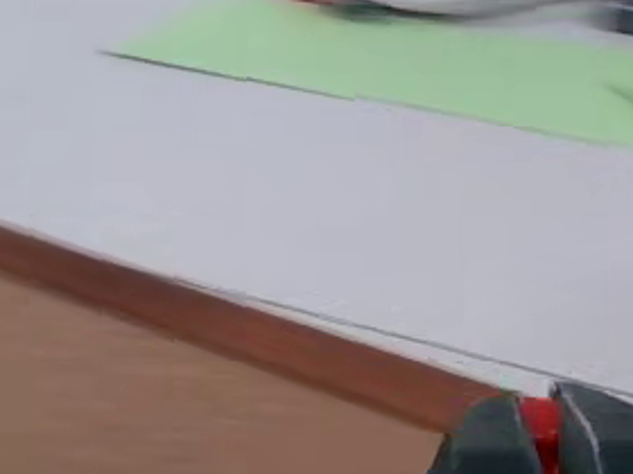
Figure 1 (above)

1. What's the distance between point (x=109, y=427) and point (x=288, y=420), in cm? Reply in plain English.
That's roughly 4.2 cm.
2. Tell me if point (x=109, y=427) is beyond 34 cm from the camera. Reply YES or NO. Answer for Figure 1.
NO
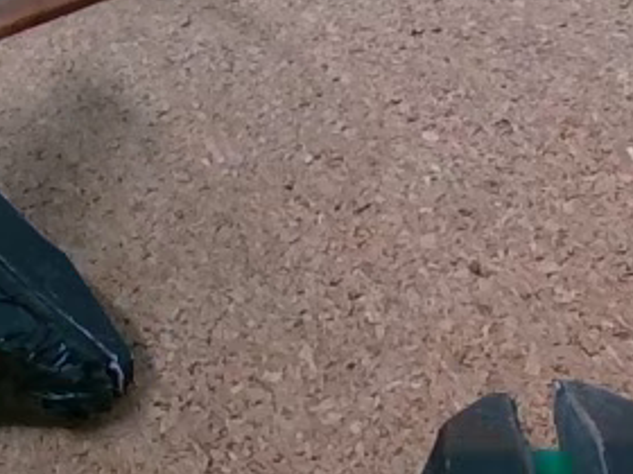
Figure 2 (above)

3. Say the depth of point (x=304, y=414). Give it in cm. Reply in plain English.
Approximately 11.7 cm.
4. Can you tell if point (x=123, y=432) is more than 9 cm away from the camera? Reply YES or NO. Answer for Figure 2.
YES
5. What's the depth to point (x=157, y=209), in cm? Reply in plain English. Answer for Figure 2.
About 15.8 cm from the camera.
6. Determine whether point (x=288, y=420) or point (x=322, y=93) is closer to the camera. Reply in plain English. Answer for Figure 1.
Point (x=288, y=420) is in front.
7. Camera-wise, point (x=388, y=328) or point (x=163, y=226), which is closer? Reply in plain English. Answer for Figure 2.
Should be point (x=388, y=328).
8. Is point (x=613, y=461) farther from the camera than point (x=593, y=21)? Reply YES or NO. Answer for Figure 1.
NO
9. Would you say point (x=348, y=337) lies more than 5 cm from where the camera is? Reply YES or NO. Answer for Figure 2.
YES
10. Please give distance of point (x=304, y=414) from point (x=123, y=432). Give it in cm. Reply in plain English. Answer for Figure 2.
That's roughly 2.5 cm.
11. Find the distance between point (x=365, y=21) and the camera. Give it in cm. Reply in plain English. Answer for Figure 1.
Around 48.3 cm.
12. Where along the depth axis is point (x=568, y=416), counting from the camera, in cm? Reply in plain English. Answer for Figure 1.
Its depth is about 8.6 cm.
